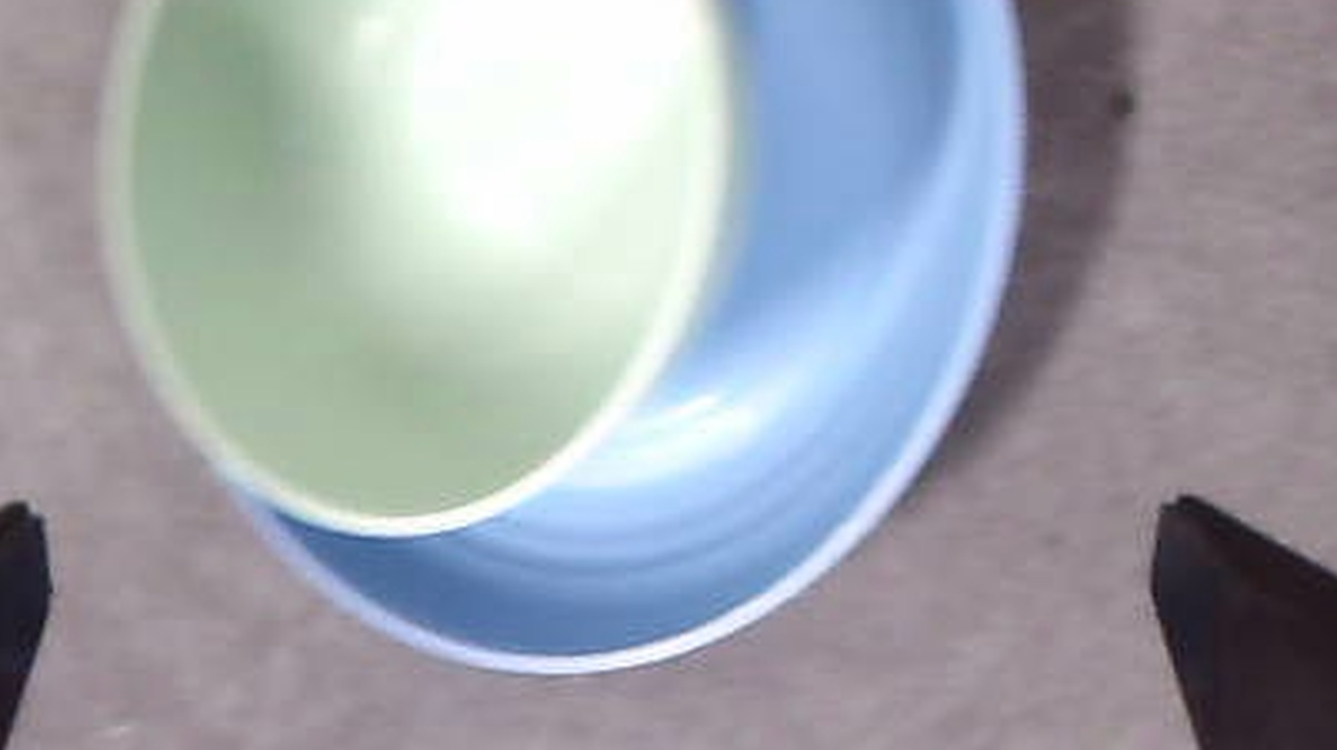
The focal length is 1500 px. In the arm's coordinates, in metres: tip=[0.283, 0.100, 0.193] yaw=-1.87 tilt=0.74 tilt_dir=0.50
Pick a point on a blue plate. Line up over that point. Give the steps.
Blue plate: pixel (815, 391)
Spot straight below the gripper: (1117, 460)
Gap right in the picture ~ -0.054 m
Gap up in the picture ~ 0.011 m
Picture right, in the arm's axes = (cos(yaw), sin(yaw)) = (cos(-1.87), sin(-1.87)) = (-0.295, -0.956)
Picture up, in the arm's axes = (-sin(yaw), cos(yaw)) = (0.956, -0.295)
Move = gap right * picture right + gap up * picture up = -0.054 * (-0.295, -0.956) + 0.011 * (0.956, -0.295) = (0.026, 0.048) m
Goal = tip + move = (0.283, 0.100) + (0.026, 0.048) = (0.309, 0.148) m
Length of the move = sqrt(0.026**2 + 0.048**2) = 0.055 m
Already lined up (within 0.02 m)? 0.055 >= 0.02, so no
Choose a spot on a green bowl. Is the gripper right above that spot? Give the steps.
Green bowl: pixel (421, 128)
Spot straight below the gripper: (1117, 460)
Gap right in the picture ~ -0.144 m
Gap up in the picture ~ 0.067 m
Picture right, in the arm's axes = (cos(yaw), sin(yaw)) = (cos(-1.87), sin(-1.87)) = (-0.295, -0.956)
Picture up, in the arm's axes = (-sin(yaw), cos(yaw)) = (0.956, -0.295)
Move = gap right * picture right + gap up * picture up = -0.144 * (-0.295, -0.956) + 0.067 * (0.956, -0.295) = (0.107, 0.118) m
Goal = tip + move = (0.283, 0.100) + (0.107, 0.118) = (0.390, 0.218) m
Length of the move = sqrt(0.107**2 + 0.118**2) = 0.159 m
Lined up (within 0.02 m)? 0.159 >= 0.02, so no
